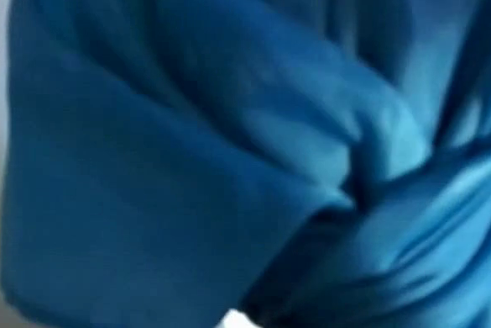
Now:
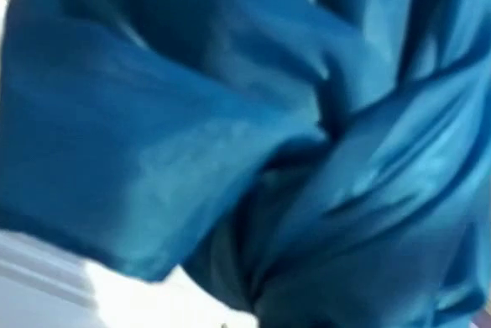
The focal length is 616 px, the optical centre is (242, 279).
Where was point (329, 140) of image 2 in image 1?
moved
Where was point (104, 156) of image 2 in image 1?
moved
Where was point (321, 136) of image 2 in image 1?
moved
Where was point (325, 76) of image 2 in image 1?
moved
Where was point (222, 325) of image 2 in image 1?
hidden
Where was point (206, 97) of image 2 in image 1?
moved
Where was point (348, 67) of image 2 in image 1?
moved
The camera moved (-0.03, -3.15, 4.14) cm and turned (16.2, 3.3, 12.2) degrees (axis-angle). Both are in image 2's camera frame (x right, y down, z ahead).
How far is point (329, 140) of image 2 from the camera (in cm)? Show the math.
Match in image 1: it moved, so can't triangulate
Depth by eye: about 9.9 cm
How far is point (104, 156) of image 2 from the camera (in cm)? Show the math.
Match in image 1: it moved, so can't triangulate
Depth by eye: about 9.7 cm
